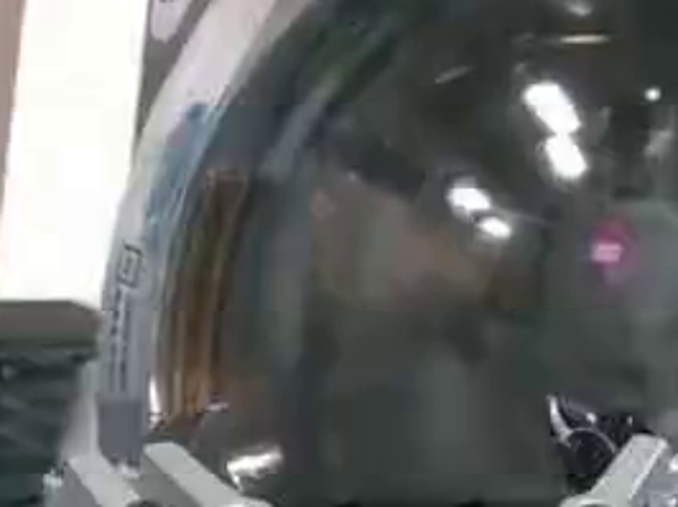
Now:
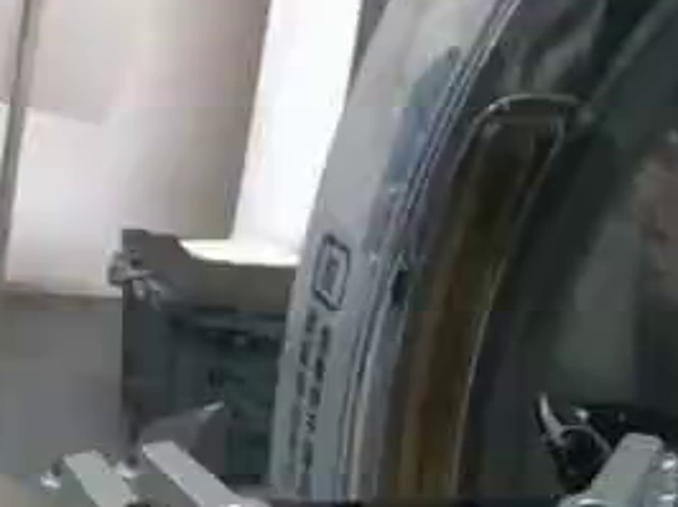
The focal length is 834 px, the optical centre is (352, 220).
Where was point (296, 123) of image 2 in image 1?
[53, 165]
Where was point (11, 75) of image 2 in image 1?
out of view
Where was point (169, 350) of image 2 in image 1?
out of view
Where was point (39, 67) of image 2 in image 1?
out of view
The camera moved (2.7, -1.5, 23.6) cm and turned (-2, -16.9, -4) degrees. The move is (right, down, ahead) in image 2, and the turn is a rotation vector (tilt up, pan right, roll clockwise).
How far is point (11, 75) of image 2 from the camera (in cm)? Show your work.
Same point in image 1: out of view, so can't triangulate
Estimated depth ~ 137.0 cm
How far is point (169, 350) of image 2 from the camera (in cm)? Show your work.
Same point in image 1: out of view, so can't triangulate
Estimated depth ~ 147.5 cm
